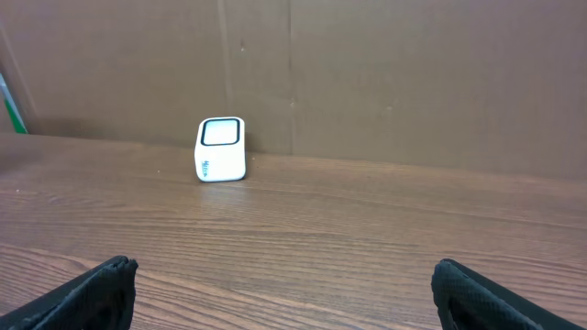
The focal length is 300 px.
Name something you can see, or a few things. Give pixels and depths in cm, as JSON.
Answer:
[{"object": "brown cardboard backdrop", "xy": [413, 73], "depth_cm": 53.2}]

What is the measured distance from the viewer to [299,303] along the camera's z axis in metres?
0.306

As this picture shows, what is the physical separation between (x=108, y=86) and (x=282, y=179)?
1.704 feet

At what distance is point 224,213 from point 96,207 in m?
0.214

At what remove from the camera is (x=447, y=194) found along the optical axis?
495 mm

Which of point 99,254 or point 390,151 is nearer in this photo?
point 99,254

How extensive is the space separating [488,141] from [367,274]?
0.385 meters

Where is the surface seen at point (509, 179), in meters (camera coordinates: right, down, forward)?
(0.402, 0.029, 0.542)

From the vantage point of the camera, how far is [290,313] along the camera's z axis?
0.971ft

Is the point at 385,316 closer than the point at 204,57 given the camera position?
Yes

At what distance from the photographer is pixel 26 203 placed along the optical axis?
49.4cm

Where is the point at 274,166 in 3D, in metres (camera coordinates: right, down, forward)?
(-0.033, 0.005, 0.611)

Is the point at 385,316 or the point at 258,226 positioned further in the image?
the point at 258,226

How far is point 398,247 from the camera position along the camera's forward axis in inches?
15.02

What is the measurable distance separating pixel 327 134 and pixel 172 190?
1.056 ft

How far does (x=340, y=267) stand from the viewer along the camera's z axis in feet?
1.154

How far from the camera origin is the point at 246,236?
0.409 metres

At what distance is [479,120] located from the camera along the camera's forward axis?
53.5 cm
